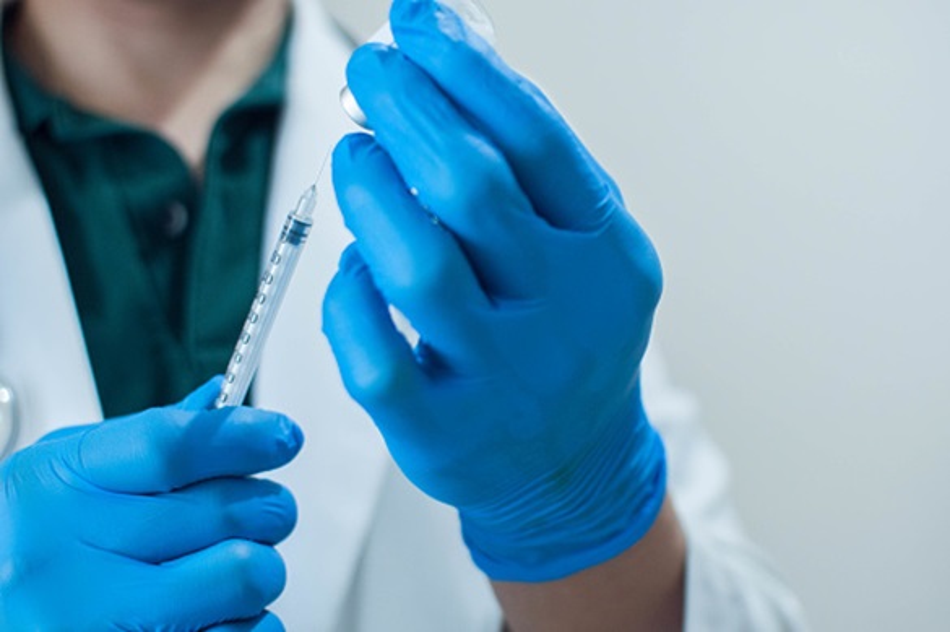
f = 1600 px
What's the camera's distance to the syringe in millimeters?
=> 395 millimeters
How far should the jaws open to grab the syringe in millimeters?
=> 7 millimeters
